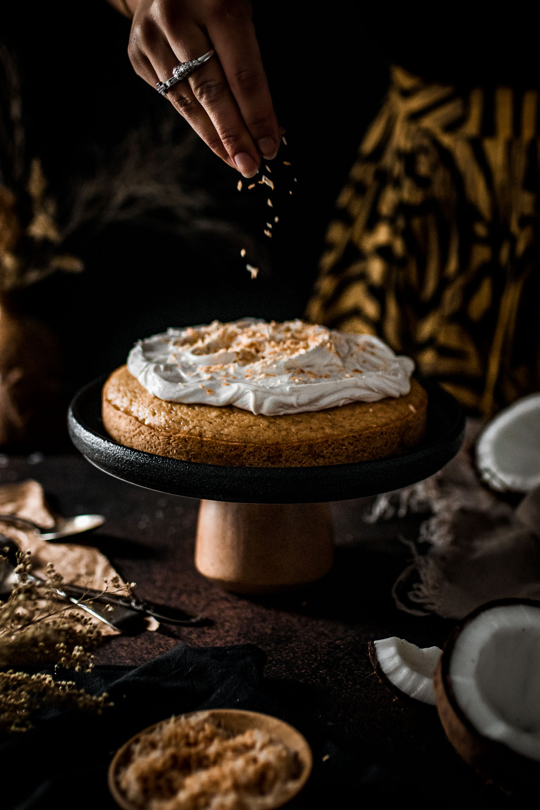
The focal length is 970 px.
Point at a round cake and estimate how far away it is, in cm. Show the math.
Pixel: (265, 397)
Opposite edges: (104, 392), (425, 399)
Apparent size = √((425 − 104)² + (399 − 392)²) = 321 px
Real size ≈ 22.0 cm
Distance from the camera = focal length × real size ÷ apparent size = 970 × 22.0 ÷ 321 = 66.5 cm
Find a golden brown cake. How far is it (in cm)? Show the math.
Pixel: (260, 428)
Opposite edges: (104, 421), (423, 433)
Apparent size = √((423 − 104)² + (433 − 421)²) = 319 px
Real size ≈ 21.3 cm
Distance from the camera = focal length × real size ÷ apparent size = 970 × 21.3 ÷ 319 = 64.8 cm
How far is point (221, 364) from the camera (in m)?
0.697
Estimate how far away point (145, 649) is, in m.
0.658
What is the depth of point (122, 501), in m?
0.908
